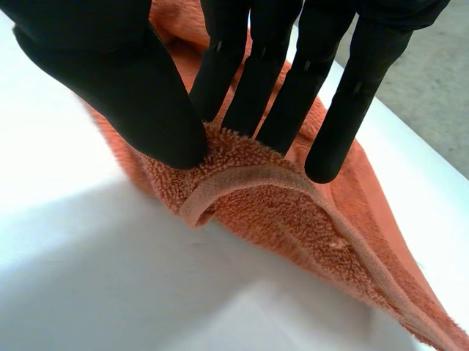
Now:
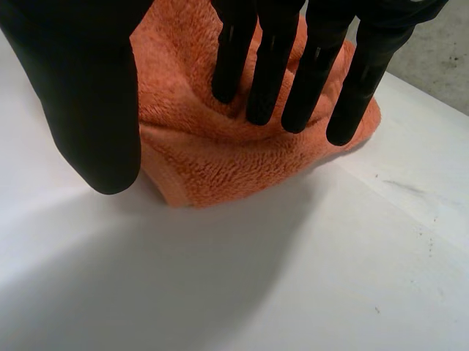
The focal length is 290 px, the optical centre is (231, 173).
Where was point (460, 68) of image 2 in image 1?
[400, 67]
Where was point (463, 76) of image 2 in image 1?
[402, 76]
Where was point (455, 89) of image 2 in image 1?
[393, 89]
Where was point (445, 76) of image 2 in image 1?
[386, 73]
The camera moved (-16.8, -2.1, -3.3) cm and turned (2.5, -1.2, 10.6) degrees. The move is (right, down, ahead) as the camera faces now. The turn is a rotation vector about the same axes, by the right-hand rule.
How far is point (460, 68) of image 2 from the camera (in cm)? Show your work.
Match in image 1: (400, 67)
Lens distortion: small
Without the rotation = (400, 67) rotated by (-2.5, 1.2, -10.6) degrees = (384, 50)
Shift in x = 384 - 460 = -76 px
Pixels from centre = 384 - 231 = 153 px
Depth = (focal length * move right - pixels from centre * move ahead) / shift = (290 * (-16.8) - 153 * (-3.3)) / (-76) = (-4872 - (-504.9)) / (-76) = -4367.1 / (-76) = 57.5 cm
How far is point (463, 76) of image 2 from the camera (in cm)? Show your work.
Match in image 1: (402, 76)
Lens distortion: small
Without the rotation = (402, 76) rotated by (-2.5, 1.2, -10.6) degrees = (388, 59)
Shift in x = 388 - 463 = -75 px
Pixels from centre = 388 - 231 = 157 px
Depth = (focal length * move right - pixels from centre * move ahead) / shift = (290 * (-16.8) - 157 * (-3.3)) / (-75) = (-4872 - (-518.1)) / (-75) = -4353.9 / (-75) = 58.1 cm
